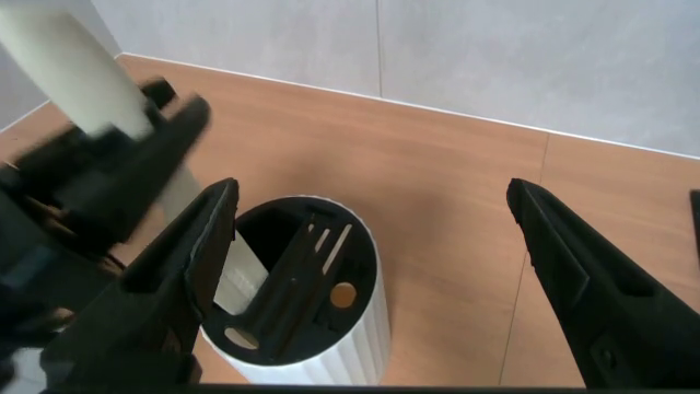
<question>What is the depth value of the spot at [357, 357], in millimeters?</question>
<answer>290 millimeters</answer>
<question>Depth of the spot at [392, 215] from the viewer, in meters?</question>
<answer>0.516 meters</answer>
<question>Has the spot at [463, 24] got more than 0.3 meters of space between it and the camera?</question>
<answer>Yes</answer>
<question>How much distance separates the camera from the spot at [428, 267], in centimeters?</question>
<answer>45.7 centimeters</answer>
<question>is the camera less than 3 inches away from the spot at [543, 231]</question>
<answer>No</answer>
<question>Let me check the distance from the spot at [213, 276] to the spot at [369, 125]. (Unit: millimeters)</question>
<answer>573 millimeters</answer>
